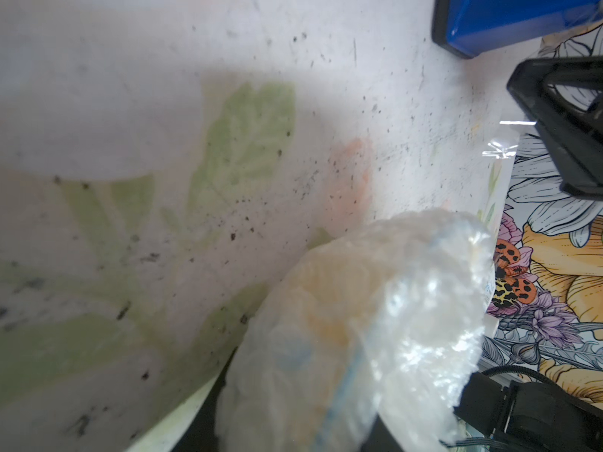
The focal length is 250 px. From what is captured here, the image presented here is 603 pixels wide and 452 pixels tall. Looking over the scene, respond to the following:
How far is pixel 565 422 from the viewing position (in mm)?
274

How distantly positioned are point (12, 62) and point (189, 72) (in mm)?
32

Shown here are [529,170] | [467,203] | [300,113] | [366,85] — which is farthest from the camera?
[529,170]

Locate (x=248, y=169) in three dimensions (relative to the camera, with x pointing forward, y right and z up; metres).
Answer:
(0.081, -0.017, 0.017)

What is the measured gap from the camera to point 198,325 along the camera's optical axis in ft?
0.27

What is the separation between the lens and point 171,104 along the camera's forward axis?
6.1 centimetres

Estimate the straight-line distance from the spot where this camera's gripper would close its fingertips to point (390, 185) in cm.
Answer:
10.5

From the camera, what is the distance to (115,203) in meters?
0.06

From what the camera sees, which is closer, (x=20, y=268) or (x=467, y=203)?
(x=20, y=268)

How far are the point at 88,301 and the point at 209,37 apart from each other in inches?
2.71

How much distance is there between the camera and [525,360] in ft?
1.99

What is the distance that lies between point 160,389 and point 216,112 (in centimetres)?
8.1

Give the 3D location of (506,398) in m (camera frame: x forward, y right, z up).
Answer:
(0.313, 0.240, -0.190)

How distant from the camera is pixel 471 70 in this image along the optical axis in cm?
20.0

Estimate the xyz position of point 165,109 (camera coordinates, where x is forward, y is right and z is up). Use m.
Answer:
(0.061, -0.034, 0.027)

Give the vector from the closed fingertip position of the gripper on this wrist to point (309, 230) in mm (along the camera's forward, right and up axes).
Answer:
(12, 8, 47)

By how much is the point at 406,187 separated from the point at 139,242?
0.15 m

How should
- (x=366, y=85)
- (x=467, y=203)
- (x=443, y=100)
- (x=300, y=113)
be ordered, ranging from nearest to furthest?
(x=300, y=113) → (x=366, y=85) → (x=443, y=100) → (x=467, y=203)

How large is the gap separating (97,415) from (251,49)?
4.13 inches

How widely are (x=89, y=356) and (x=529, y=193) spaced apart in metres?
0.65

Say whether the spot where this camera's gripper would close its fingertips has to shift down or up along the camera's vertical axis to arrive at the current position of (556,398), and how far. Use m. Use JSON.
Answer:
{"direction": "down", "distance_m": 0.126}

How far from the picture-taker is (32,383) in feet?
0.18

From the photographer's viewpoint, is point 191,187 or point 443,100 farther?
point 443,100

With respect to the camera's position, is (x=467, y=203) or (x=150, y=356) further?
(x=467, y=203)

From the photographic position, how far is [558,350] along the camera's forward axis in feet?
1.82

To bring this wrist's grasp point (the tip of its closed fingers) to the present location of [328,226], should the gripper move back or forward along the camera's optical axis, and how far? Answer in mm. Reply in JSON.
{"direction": "forward", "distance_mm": 21}

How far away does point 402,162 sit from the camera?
0.506 feet
